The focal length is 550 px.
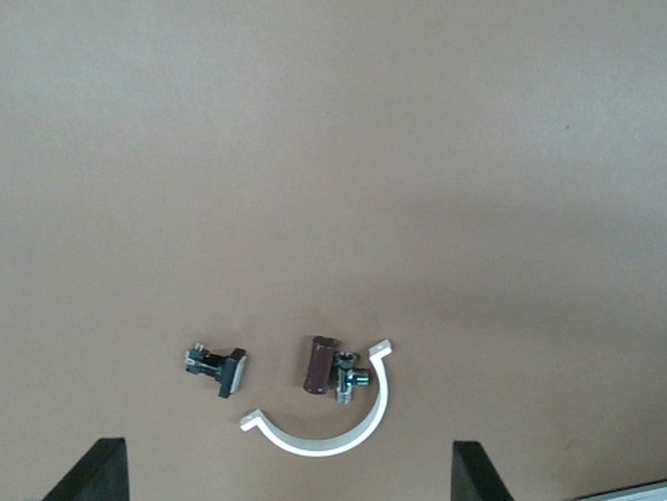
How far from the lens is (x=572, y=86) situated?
1.932 ft

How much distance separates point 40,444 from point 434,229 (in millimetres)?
537

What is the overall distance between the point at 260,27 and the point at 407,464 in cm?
53.2

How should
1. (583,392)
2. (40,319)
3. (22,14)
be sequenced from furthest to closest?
(583,392) > (40,319) > (22,14)

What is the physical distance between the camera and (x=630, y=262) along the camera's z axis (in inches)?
24.91

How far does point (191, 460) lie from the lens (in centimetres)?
66.6

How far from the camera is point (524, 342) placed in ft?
2.127

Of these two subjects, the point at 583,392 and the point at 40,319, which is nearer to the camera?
the point at 40,319

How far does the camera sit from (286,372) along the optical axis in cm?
64.6

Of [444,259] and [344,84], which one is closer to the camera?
[344,84]

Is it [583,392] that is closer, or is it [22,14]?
[22,14]

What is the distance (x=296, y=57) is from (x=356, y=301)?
0.890 ft

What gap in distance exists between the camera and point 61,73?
1.868 feet

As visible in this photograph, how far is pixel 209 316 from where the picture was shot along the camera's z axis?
629 mm

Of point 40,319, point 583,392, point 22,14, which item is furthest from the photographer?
point 583,392

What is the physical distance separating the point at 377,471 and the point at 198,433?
0.226m

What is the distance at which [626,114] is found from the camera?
59.7 centimetres

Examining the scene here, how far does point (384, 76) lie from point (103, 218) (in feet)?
1.118

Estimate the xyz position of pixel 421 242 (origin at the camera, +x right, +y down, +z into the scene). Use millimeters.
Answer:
(98, -8, 620)

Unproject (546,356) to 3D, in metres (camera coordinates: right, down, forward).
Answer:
(0.253, 0.126, 0.653)

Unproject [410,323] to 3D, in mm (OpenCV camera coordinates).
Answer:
(89, 85, 639)

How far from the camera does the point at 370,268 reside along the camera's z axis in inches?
24.55

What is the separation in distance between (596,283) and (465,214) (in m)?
0.177
